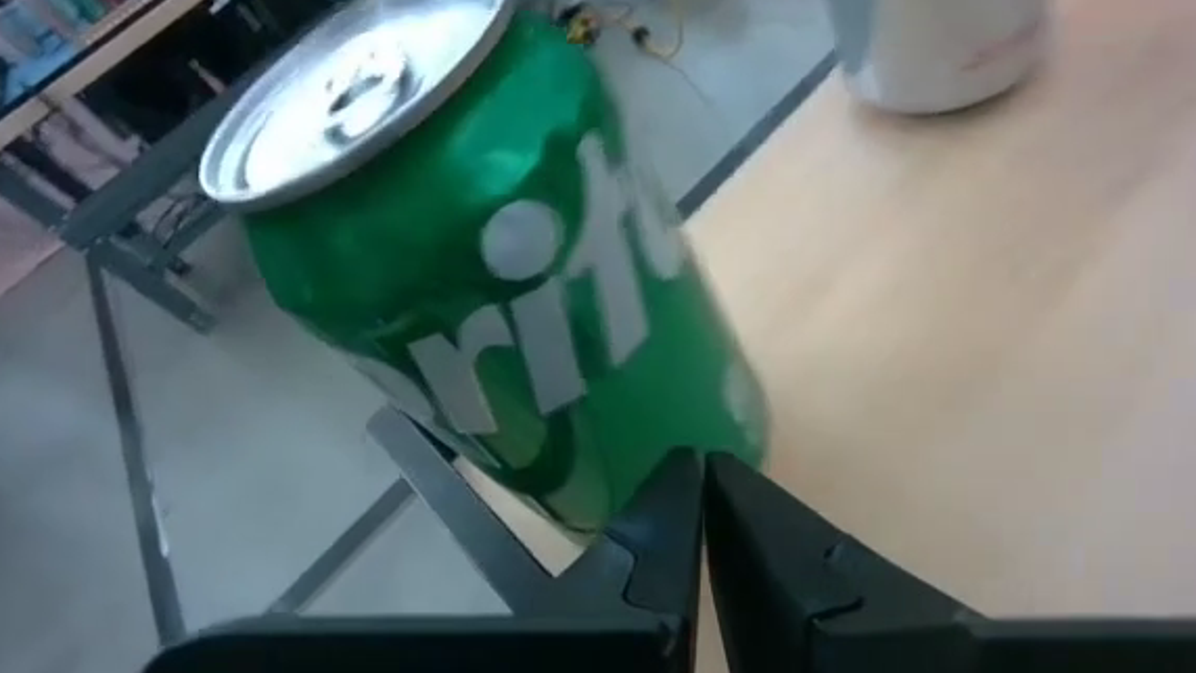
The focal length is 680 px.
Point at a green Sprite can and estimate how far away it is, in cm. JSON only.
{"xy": [469, 241], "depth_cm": 9.3}
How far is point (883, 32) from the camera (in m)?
0.20
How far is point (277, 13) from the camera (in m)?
2.36
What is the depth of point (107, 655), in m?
1.69
